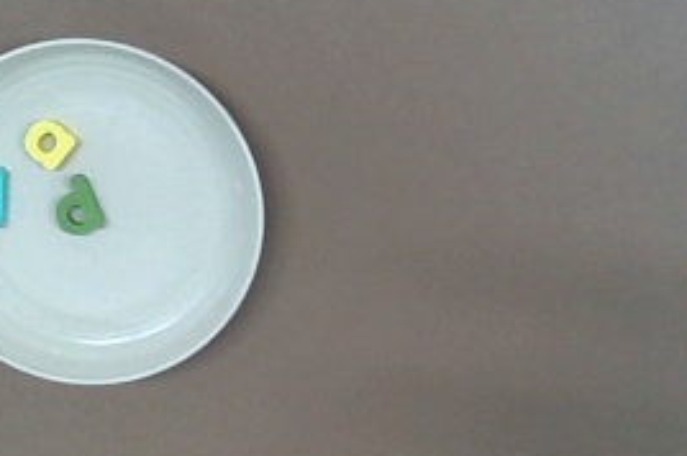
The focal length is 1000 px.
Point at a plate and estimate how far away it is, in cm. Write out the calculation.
Position in the image: (96, 260)
Edge pixels: (85, 39), (85, 382)
Span in the image = 382 - 39 = 343 px
Actual span ≈ 19.9 cm
Distance = focal length · actual span / span in the image = 1000 · 19.9 / 343 = 58.0 cm
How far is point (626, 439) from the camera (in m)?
0.610
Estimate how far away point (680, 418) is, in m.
0.607
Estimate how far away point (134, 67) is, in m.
0.544
